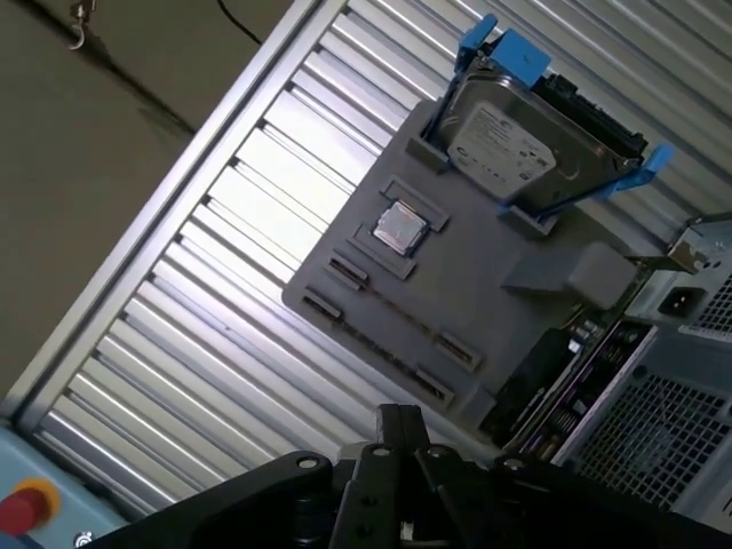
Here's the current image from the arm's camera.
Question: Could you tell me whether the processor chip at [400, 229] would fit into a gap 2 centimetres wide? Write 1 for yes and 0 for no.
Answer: 0

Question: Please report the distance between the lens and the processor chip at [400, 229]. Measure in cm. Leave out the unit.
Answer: 35.9

